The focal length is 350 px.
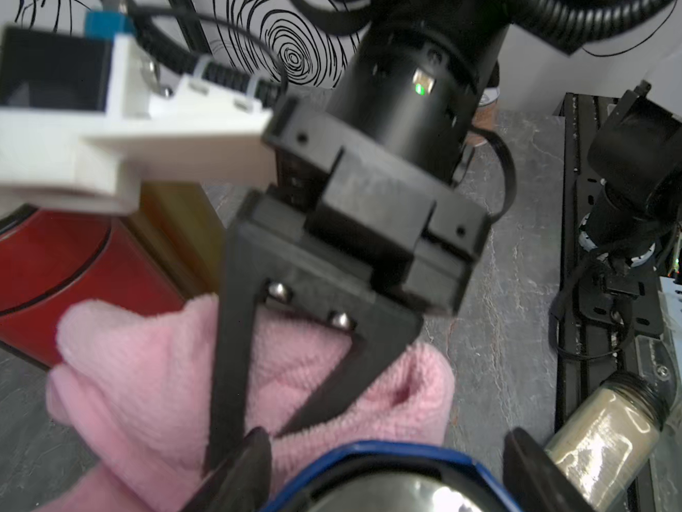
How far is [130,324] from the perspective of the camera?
12.7 cm

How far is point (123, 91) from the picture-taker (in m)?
0.11

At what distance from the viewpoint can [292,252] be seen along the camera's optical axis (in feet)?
0.35

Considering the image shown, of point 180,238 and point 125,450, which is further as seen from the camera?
point 180,238

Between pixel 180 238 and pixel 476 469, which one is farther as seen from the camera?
pixel 180 238

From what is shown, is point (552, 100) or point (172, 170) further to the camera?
point (552, 100)

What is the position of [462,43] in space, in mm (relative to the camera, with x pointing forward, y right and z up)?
(113, 43, 69)

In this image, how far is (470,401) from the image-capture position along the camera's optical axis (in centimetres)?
28.1

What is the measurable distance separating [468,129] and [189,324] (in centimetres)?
11.7

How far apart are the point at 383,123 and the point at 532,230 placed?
0.34m

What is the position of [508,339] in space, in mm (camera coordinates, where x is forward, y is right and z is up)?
(306, 156, -72)

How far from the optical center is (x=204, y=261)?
0.32 m

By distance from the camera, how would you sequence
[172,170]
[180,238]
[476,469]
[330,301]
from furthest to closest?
[180,238] > [172,170] > [330,301] > [476,469]

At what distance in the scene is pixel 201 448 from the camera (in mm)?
115

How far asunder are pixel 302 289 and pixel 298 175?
0.104 ft

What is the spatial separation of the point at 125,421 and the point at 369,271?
84 mm

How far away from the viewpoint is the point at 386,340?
10.9 cm

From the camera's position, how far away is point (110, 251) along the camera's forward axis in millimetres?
177

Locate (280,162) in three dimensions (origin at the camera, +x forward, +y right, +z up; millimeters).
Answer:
(95, -15, 24)

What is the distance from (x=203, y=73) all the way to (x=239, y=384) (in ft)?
0.34

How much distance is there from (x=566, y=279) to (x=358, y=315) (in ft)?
1.04

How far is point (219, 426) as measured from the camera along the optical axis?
11.1cm

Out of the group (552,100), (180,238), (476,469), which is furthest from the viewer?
(552,100)
